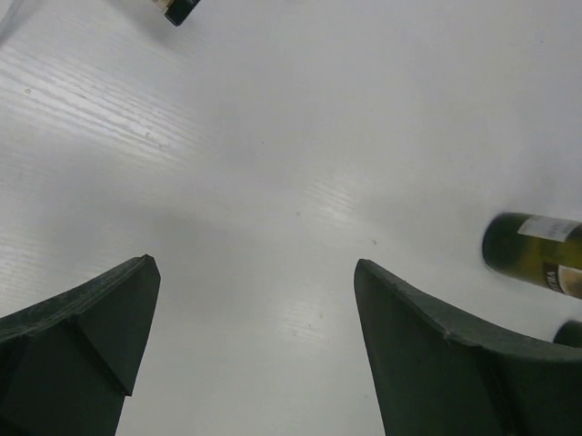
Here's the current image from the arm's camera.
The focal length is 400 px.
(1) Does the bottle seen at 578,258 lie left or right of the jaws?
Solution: Right.
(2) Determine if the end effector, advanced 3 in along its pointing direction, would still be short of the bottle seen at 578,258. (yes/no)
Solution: Yes.
